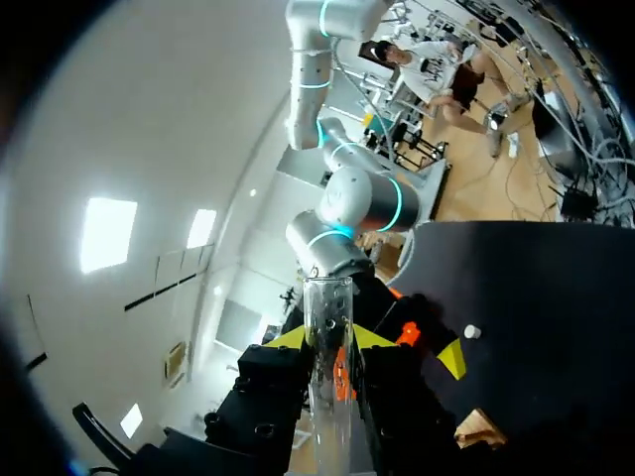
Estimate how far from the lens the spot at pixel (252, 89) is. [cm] About 220.4 cm from the camera.
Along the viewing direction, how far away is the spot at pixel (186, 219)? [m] About 2.280 m from the camera.
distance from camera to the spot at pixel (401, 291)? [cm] It's roughly 60.1 cm from the lens.
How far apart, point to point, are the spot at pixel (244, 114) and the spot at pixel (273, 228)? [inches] Looks like 120.2 in.
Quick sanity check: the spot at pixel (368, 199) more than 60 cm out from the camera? no
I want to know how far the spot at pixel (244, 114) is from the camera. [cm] It's roughly 244.2 cm from the lens.
